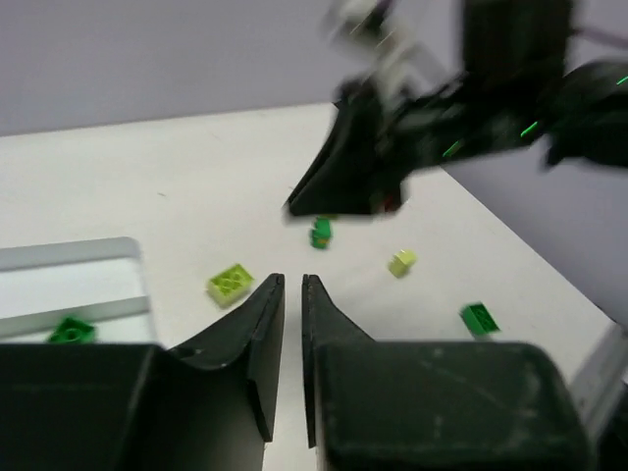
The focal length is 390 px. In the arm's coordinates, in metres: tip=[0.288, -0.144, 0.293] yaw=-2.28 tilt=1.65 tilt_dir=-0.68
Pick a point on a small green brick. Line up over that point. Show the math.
Small green brick: at (228, 287)
Spot straight below the gripper: (197, 466)
Offset right in the picture ≈ -0.002 m
Offset up in the picture ≈ 0.185 m
Picture right, in the arm's axes = (cos(yaw), sin(yaw)) = (cos(-2.28), sin(-2.28)) = (-0.651, -0.759)
Picture up, in the arm's axes = (-sin(yaw), cos(yaw)) = (0.759, -0.651)
Move = offset right * picture right + offset up * picture up = -0.002 * (-0.651, -0.759) + 0.185 * (0.759, -0.651) = (0.142, -0.119) m
Target = tip + move = (0.288, -0.144) + (0.142, -0.119) = (0.430, -0.263) m
Distance to move = sqrt(0.142^2 + (-0.119)^2) = 0.185 m
Lined up before the move (within 0.02 m)? 0.185 >= 0.02, so no
